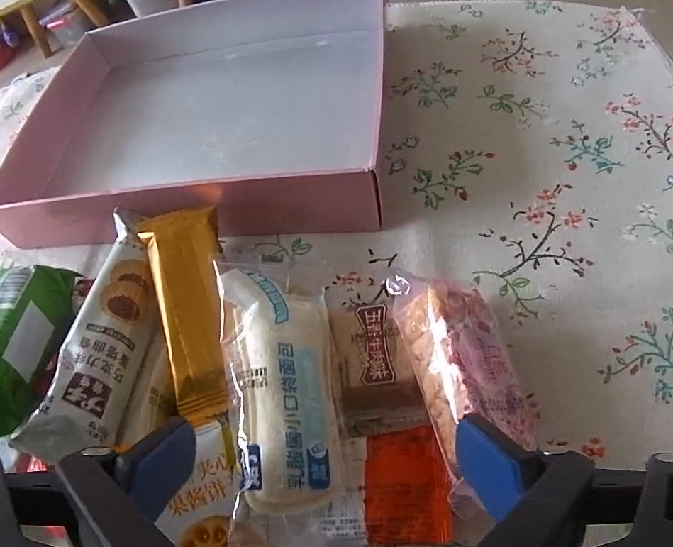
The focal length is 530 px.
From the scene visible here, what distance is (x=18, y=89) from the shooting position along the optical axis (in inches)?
17.27

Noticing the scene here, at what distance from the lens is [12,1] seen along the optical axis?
99.7 cm

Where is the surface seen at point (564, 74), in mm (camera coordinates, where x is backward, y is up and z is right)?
(-309, 132, 150)

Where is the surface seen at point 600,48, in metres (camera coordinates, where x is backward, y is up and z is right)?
(-0.320, 0.162, 0.187)

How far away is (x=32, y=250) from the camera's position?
30.8 cm

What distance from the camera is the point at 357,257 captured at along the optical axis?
260 mm

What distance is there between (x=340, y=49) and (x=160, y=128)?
5.50 inches

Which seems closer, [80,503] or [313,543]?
[80,503]

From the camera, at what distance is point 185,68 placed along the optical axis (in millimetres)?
384

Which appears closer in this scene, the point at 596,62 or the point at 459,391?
the point at 459,391

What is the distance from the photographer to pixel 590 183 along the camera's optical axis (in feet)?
0.85

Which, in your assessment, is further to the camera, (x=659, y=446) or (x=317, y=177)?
(x=317, y=177)

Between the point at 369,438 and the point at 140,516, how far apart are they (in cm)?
14.2

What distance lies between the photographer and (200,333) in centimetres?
21.0

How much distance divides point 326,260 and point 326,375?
3.11 inches

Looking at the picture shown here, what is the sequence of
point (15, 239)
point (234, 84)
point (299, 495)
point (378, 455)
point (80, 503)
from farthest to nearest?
point (234, 84) > point (15, 239) > point (378, 455) > point (299, 495) > point (80, 503)

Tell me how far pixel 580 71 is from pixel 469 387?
248 mm

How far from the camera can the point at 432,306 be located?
0.20 meters

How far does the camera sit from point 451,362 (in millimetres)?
183

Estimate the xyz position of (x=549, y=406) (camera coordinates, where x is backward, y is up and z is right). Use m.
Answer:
(-0.202, -0.054, 0.088)

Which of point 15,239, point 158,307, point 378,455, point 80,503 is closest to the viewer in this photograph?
point 80,503

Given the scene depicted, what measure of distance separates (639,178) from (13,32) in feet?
4.90
